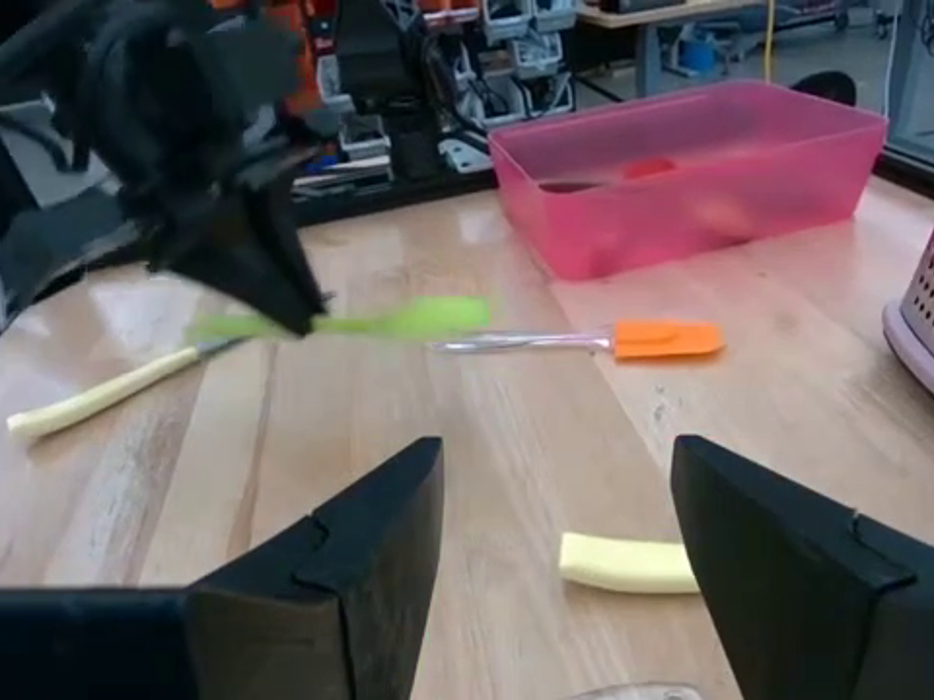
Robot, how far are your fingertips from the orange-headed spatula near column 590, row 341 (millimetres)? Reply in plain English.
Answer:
From the fingertips, the distance to the orange-headed spatula near column 590, row 341 comes to 262 millimetres.
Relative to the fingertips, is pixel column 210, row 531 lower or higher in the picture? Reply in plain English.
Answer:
Pixel column 210, row 531 is lower in the picture.
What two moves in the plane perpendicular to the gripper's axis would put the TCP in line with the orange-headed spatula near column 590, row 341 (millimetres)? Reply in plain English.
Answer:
To line the gripper up with the orange-headed spatula near column 590, row 341 in its own frame, it should move 44 millimetres right and 67 millimetres down.
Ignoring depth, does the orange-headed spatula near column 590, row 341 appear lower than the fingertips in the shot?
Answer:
No.
